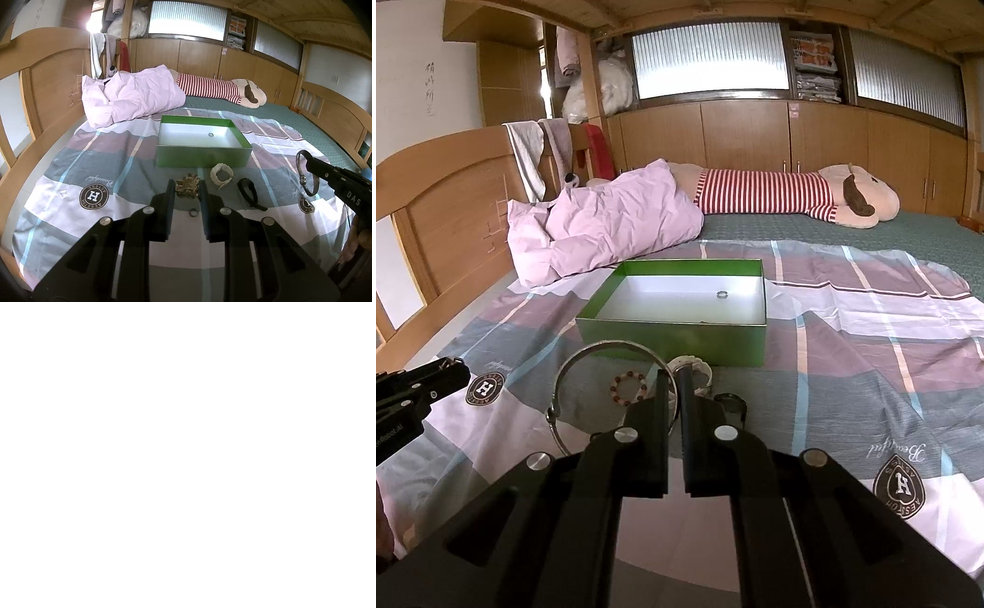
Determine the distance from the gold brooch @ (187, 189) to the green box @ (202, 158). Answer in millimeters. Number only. 264
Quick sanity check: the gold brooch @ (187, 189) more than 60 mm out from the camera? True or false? true
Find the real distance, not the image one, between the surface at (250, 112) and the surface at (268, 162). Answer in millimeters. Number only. 561
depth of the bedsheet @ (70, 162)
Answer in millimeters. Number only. 339
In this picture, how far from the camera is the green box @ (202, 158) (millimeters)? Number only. 387
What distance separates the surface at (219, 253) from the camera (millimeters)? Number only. 209
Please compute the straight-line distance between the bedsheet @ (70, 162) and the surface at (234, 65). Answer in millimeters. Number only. 1415
